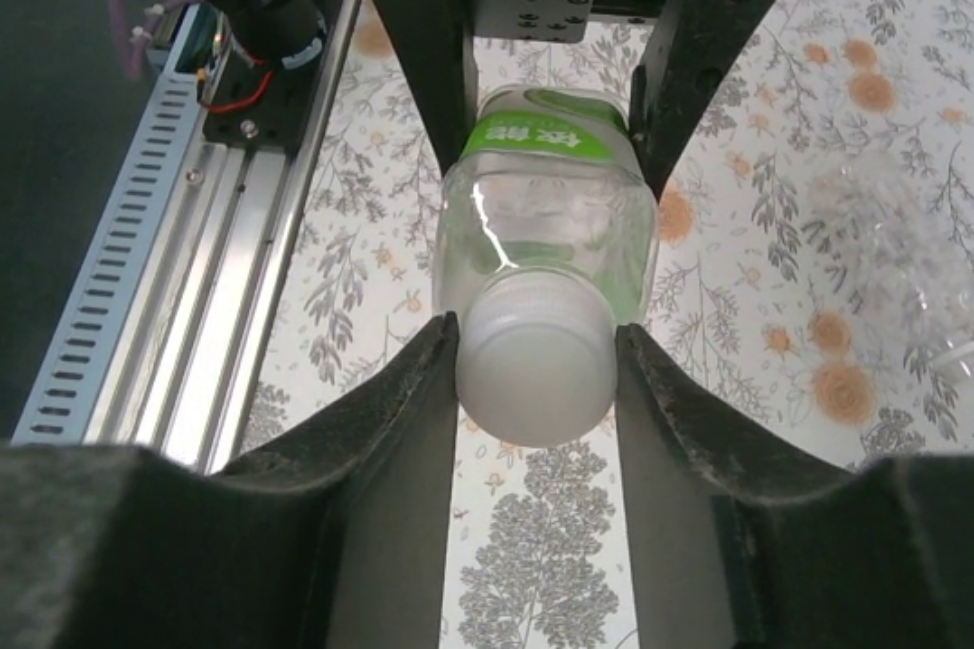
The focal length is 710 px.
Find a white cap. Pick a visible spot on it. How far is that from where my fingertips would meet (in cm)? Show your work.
Where the fingertips would meet: pixel (539, 338), depth: about 14.9 cm
White cap: pixel (537, 331), depth: about 13.7 cm
Forward = object depth - fingertip depth = 13.7 - 14.9 = -1.2 cm
Right of the fingertips: about 0.0 cm
Down from the fingertips: about -0.3 cm
Straight-line distance = sqrt(forward^2 + right^2 + down^2) = sqrt((-1.2)^2 + 0.0^2 + (-0.3)^2) = 1.2 cm
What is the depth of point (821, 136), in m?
0.562
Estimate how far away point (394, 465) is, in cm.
8.2
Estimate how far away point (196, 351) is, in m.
0.453
